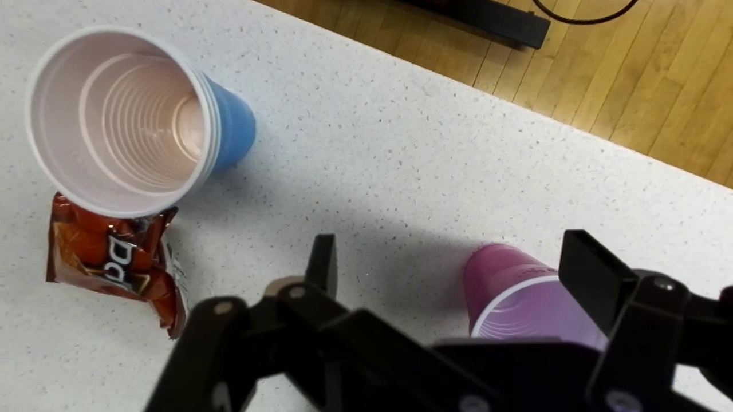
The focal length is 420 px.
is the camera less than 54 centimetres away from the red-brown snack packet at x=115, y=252 Yes
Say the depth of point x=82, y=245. 28.2 centimetres
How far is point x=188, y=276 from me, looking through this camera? 36.0 centimetres
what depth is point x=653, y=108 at 111.1 centimetres
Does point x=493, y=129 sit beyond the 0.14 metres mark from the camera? Yes
